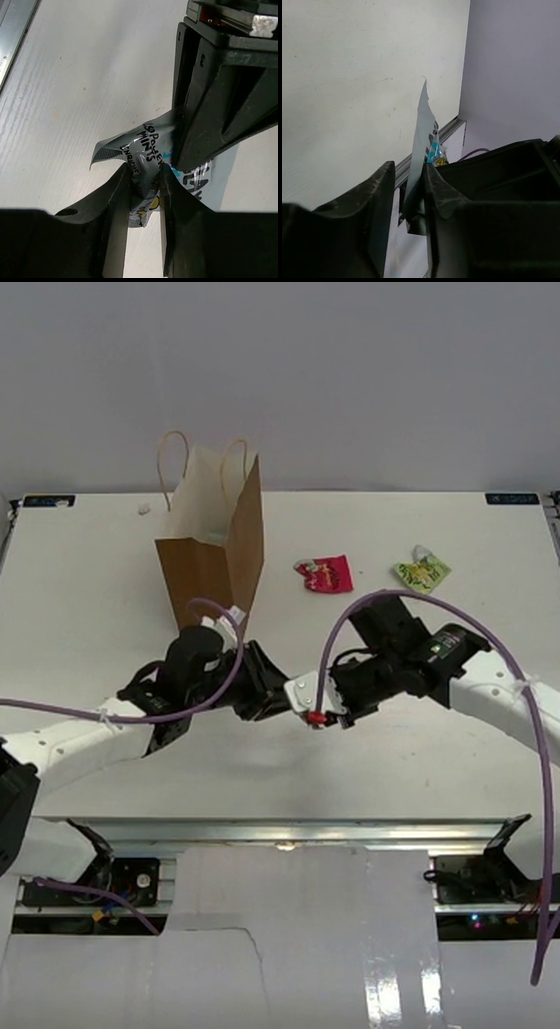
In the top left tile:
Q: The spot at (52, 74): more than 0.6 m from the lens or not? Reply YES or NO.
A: NO
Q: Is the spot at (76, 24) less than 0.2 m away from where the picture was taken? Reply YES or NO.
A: NO
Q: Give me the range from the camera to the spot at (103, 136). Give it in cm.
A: Somewhere near 27.5 cm.
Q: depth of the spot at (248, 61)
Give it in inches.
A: It's roughly 3.5 in from the lens.
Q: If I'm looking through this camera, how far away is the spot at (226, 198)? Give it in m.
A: Close to 0.332 m.
